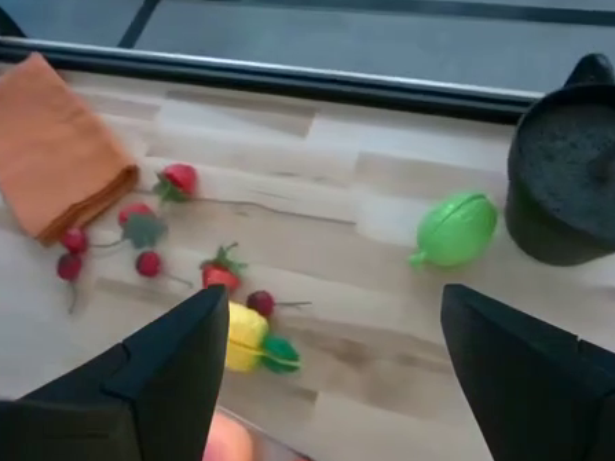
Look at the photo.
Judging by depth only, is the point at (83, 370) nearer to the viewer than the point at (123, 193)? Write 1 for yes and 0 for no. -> 1
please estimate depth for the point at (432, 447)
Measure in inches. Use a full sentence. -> Looking through the camera, the point at (432, 447) is about 12.6 in away.
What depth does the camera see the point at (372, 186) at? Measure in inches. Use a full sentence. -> The photo places the point at (372, 186) at a depth of 16.2 in.
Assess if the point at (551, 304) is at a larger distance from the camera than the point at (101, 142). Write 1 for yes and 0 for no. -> 0
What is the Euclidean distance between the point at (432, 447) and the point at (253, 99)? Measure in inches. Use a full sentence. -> The point at (432, 447) and the point at (253, 99) are 14.3 in apart.
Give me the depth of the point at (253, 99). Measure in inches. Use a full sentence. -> Measured from the camera, the point at (253, 99) is 18.6 in away.
